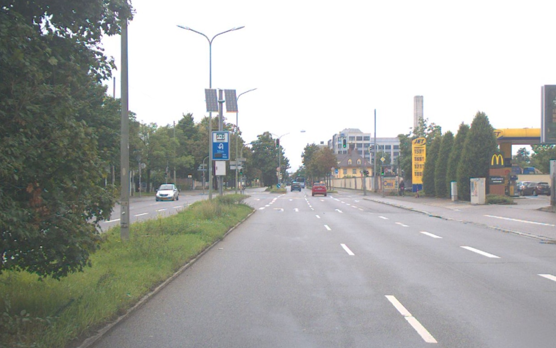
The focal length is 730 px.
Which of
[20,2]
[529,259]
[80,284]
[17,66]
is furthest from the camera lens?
[529,259]

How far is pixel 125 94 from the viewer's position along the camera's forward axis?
14.8 meters

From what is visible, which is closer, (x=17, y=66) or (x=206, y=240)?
(x=17, y=66)

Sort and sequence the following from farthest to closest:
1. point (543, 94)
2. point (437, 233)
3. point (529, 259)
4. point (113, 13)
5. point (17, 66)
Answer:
point (543, 94), point (437, 233), point (529, 259), point (113, 13), point (17, 66)

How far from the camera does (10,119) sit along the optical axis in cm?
537

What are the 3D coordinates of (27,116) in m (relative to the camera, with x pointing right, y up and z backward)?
(-1.77, 0.38, -5.20)

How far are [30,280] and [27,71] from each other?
13.4 feet

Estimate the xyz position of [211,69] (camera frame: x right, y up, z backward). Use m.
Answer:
(-4.02, 6.03, -44.36)

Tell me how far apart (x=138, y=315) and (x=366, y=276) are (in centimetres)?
497

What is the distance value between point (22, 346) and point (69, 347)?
1.23 metres

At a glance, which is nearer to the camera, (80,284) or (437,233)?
(80,284)

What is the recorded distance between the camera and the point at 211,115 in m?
44.3

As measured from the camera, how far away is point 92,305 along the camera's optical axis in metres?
7.44

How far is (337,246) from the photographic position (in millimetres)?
18642

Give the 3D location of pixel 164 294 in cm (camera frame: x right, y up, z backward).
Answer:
(-157, -158, -1007)

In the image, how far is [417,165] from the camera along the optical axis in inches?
3041

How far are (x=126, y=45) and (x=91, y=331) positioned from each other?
29.1ft

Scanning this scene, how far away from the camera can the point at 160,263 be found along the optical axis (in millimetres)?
11719

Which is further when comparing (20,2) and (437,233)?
(437,233)

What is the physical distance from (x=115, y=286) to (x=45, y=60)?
3.39 meters

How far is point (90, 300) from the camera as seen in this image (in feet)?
24.8

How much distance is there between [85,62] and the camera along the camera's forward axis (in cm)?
636

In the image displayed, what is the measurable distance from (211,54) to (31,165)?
39323 millimetres
